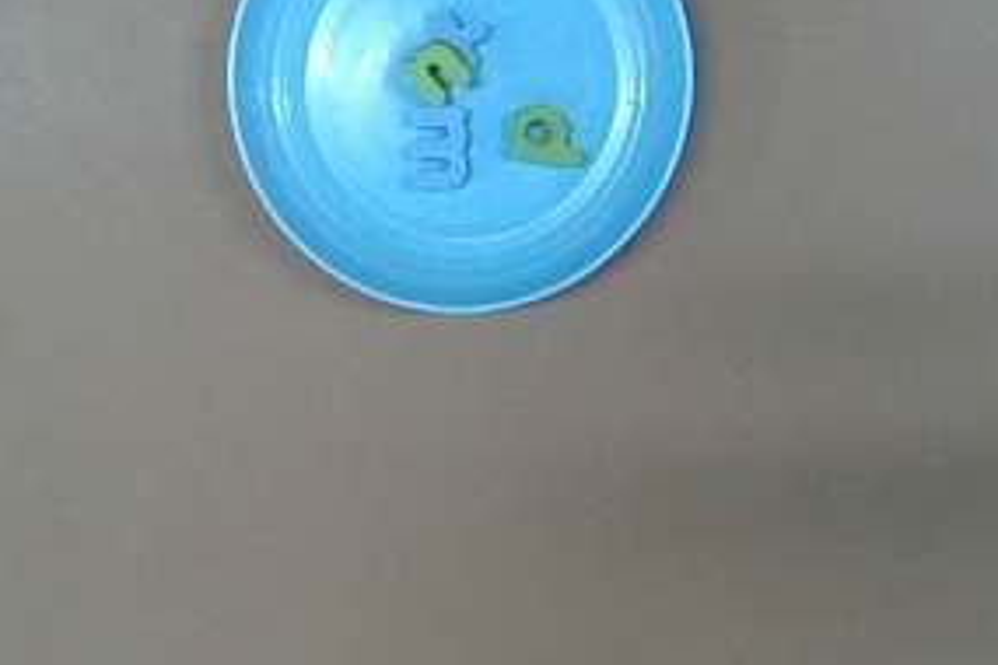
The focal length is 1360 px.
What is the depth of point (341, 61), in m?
0.60
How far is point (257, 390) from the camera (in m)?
0.62
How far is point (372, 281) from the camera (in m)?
0.59
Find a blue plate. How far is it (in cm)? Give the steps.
Pixel: (460, 40)
Edge pixels: (229, 77), (691, 77)
Span in the image = 691 - 229 = 462 px
Actual span ≈ 19.9 cm
Distance from the camera = focal length · actual span / span in the image = 1360 · 19.9 / 462 = 58.6 cm
